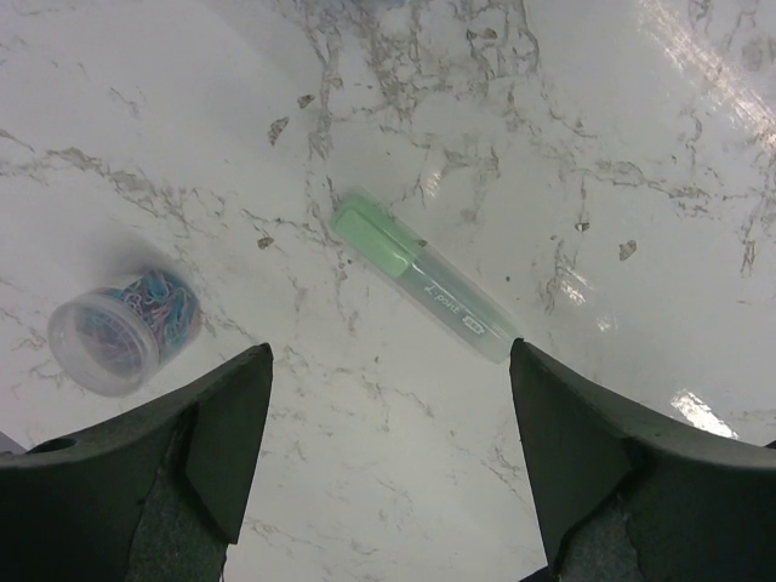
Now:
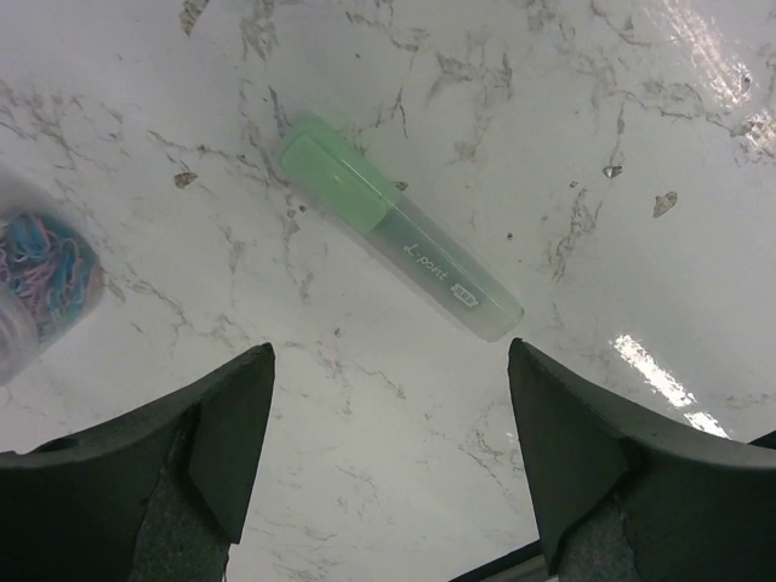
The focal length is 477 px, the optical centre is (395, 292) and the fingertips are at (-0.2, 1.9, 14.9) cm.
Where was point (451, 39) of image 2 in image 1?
[453, 139]
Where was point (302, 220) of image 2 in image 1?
[349, 270]
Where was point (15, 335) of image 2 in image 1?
[146, 356]
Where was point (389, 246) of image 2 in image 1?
[414, 287]
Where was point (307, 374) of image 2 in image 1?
[353, 395]
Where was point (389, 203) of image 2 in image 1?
[413, 255]
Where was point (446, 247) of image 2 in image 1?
[458, 287]
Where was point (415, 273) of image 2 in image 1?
[435, 309]
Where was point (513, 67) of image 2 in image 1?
[499, 156]
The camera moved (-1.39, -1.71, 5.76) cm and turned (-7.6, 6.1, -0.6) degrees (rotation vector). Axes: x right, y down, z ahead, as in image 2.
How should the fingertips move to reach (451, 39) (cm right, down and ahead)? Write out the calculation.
Match in image 1: (453, 139)
Lens distortion: small
Corrected for the turn = (453, 139) rotated by (7.6, -6.1, 0.6) degrees = (406, 68)
Disparity in x = 406 - 451 = -45 px
Pixels from centre = 406 - 395 = 11 px
Depth = (focal length * move right - pixels from centre * move ahead) / disparity = (477 * (-1.39) - 11 * 5.76) / (-45) = (-663.03 - 63.36) / (-45) = -726.39 / (-45) = 16.1 cm
Right of the camera ≈ 1.9 cm
Down from the camera ≈ -8.7 cm
Offset = (right, down, depth) - fingertips = (1.9, -8.7, 16.1) - (-0.2, 1.9, 14.9) = (2.1, -10.6, 1.2) cm
Would the fingertips close on that exact spot? no
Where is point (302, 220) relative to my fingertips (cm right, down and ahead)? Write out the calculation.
Match in image 1: (349, 270)
Lens distortion: small
Corrected for the turn = (349, 270) rotated by (7.6, -6.1, 0.6) degrees = (296, 204)
Disparity in y = 204 - 220 = -16 px
Pixels from centre = 204 - 292 = -88 px
Depth = (focal length * move down - pixels from centre * move ahead) / disparity = (477 * (-1.71) - (-88) * 5.76) / (-16) = (-815.67 - (-506.88)) / (-16) = -308.79 / (-16) = 19.3 cm
Right of the camera = (x - centre x) * depth / focal length = (302 - 395) * 19.3 / 477 = -3.8 cm
Down from the camera = (y - centre y) * depth / focal length = (220 - 292) * 19.3 / 477 = -2.9 cm
Offset = (right, down, depth) - fingertips = (-3.8, -2.9, 19.3) - (-0.2, 1.9, 14.9) = (-3.6, -4.8, 4.4) cm
Would the fingertips close on that exact spot? no
